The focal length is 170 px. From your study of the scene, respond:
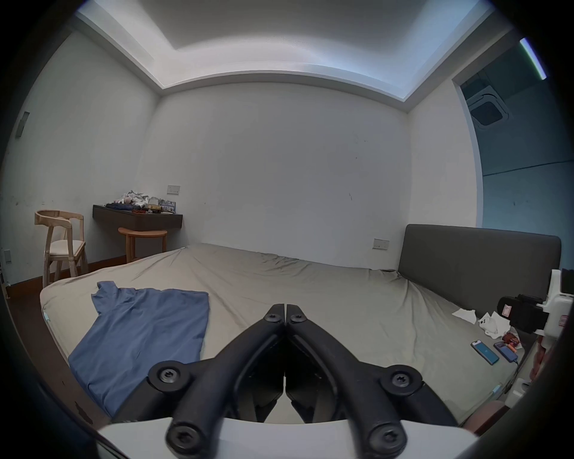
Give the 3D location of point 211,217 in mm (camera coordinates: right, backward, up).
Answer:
(-736, -1541, 123)

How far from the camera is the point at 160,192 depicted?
1542 mm

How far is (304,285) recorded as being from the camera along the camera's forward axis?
3.054 ft

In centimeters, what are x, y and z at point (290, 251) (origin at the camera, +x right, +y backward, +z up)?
(2.9, -153.2, -19.1)

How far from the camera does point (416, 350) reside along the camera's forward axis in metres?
0.367

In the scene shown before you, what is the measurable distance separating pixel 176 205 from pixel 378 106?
250.4cm

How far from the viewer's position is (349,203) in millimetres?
1492

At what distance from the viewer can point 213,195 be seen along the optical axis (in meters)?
1.527

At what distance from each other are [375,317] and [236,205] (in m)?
1.388

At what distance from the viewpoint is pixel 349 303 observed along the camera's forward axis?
2.472ft

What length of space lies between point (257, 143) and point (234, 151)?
0.243 metres

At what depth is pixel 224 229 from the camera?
5.059 ft

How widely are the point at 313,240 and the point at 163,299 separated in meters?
1.257

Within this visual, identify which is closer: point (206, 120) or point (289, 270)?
point (289, 270)

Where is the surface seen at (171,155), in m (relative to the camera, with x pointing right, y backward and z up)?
(-1.312, -1.513, 0.851)

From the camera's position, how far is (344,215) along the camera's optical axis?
150.0 centimetres

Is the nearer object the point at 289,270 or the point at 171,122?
the point at 289,270

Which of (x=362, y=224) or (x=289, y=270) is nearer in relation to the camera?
(x=289, y=270)

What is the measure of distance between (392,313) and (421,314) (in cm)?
18.3

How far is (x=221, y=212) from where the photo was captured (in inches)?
60.41

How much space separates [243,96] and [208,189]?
3.649ft
